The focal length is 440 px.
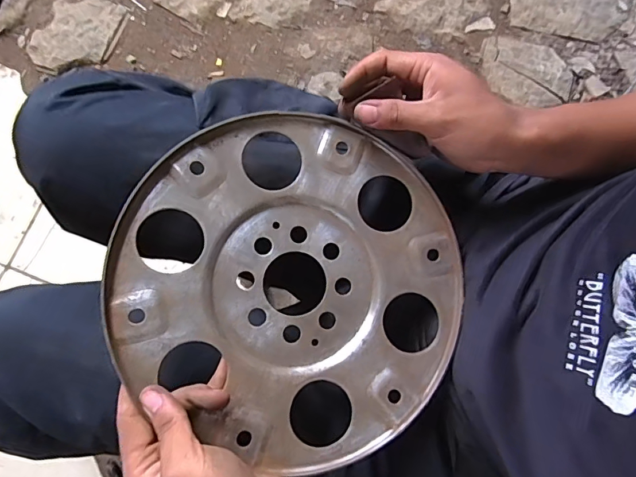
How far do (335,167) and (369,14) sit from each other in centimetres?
74.1

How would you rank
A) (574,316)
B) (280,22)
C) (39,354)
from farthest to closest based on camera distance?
(280,22) → (39,354) → (574,316)

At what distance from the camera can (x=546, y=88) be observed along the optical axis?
871mm

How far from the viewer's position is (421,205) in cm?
36.1

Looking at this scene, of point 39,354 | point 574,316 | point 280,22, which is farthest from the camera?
point 280,22

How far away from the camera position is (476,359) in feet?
1.098

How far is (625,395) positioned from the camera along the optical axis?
25.0cm

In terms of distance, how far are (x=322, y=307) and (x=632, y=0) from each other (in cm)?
103.4

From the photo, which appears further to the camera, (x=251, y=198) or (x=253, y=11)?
(x=253, y=11)

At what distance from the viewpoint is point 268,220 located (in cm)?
34.2

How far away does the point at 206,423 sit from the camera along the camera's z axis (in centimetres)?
31.4

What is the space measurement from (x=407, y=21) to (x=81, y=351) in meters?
0.893

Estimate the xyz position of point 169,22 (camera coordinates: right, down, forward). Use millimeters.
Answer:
(-335, -487, 972)

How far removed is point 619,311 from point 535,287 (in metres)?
0.073

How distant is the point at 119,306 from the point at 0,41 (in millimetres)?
1020

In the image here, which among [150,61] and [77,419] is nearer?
[77,419]

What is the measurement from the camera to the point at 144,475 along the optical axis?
27.7cm

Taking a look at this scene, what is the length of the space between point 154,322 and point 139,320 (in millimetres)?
10

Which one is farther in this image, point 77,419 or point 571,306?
point 77,419

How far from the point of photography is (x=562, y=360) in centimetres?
30.7

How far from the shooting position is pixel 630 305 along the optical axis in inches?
10.15

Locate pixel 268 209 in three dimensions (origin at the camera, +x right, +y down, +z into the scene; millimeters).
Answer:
(-38, -23, 342)

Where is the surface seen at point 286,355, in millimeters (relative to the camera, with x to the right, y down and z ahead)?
(-24, 88, 333)
